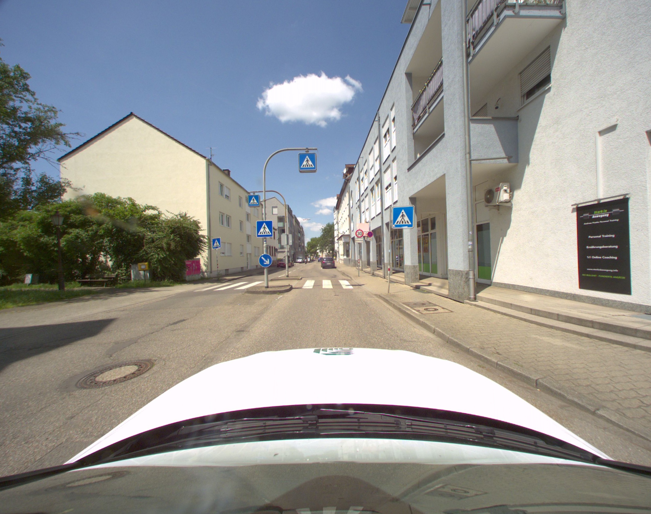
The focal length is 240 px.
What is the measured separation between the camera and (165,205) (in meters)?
19.6

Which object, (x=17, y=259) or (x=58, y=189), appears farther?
(x=17, y=259)

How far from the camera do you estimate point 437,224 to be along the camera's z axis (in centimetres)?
1155

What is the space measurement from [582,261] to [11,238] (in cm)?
2662

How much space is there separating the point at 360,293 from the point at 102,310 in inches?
360

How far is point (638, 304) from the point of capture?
4449 millimetres

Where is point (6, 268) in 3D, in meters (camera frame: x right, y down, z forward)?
(-21.09, 0.82, 15.89)

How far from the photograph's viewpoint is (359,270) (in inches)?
956

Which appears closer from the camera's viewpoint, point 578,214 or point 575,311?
point 575,311

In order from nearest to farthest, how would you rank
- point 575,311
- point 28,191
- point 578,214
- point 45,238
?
point 575,311, point 578,214, point 28,191, point 45,238

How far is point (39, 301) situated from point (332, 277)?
14295mm

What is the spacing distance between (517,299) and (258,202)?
50.7 feet

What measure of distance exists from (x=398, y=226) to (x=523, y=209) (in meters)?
3.62

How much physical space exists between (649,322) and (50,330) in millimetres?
12046

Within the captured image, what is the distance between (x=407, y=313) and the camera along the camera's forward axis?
606 centimetres

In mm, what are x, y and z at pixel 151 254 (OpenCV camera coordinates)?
(-10849, -39, 14767)

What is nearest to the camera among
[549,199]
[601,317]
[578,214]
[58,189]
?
[601,317]

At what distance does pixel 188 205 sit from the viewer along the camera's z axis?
19.7 m

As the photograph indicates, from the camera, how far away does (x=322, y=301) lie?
845cm

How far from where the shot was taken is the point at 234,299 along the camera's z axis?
8864 millimetres

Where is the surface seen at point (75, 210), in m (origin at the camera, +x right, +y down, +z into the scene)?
(-15.99, -2.78, 15.28)

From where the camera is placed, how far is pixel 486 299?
6.48m
